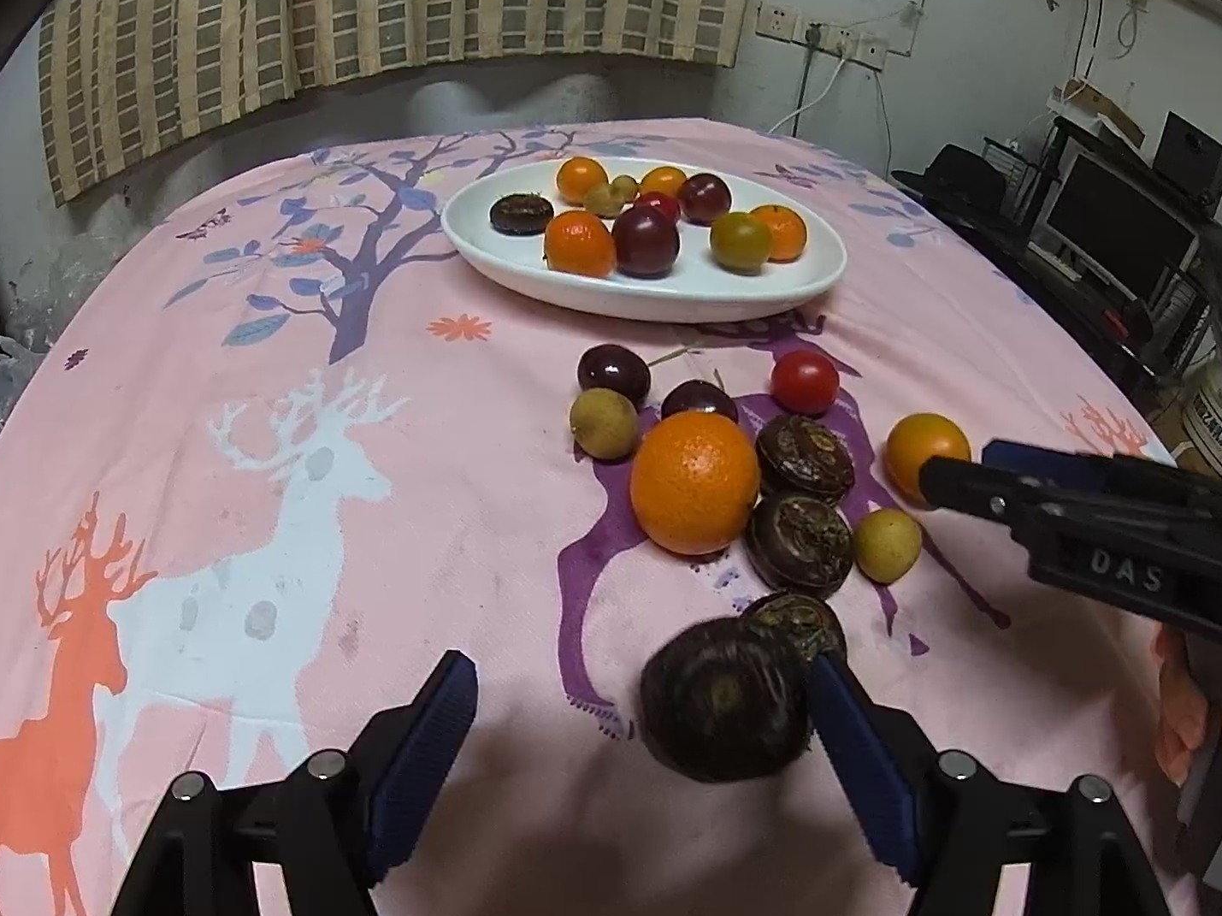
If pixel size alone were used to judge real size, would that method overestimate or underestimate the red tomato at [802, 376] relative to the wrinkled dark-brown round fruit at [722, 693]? underestimate
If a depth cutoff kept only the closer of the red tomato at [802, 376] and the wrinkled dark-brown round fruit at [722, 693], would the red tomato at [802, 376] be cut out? yes
